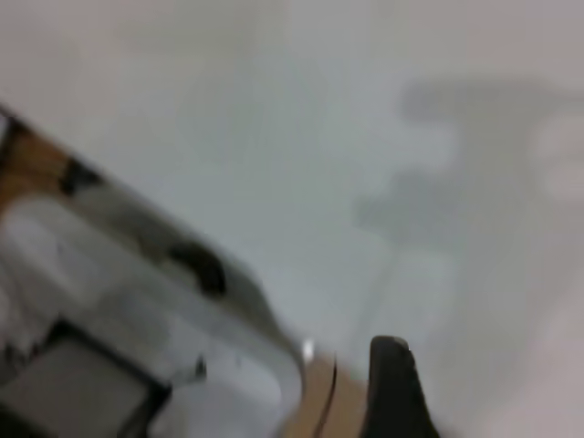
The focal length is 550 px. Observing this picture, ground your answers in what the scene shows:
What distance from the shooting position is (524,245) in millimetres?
385

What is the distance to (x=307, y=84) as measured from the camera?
387 mm

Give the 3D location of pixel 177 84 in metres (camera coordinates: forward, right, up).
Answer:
(0.403, -0.079, 0.101)

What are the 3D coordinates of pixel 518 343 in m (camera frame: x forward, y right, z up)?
(0.401, 0.166, -0.086)

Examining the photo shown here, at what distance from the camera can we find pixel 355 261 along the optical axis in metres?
0.408

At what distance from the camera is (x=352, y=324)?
41.9 cm

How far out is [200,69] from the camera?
398mm

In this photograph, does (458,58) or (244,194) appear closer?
(458,58)

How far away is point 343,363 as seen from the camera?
431 mm

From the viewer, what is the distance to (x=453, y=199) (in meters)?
0.386

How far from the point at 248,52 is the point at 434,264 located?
19.9 cm

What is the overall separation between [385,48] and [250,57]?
9.3cm

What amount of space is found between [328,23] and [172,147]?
143 millimetres

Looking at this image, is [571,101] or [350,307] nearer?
[571,101]

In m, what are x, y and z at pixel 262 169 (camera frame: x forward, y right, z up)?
(0.405, -0.018, 0.040)

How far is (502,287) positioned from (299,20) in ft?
0.765

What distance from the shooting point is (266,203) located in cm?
41.0

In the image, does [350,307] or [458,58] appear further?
[350,307]

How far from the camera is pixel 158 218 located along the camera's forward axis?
46.4 centimetres

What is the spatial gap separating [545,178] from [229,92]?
8.81 inches

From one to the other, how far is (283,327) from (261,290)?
0.111ft
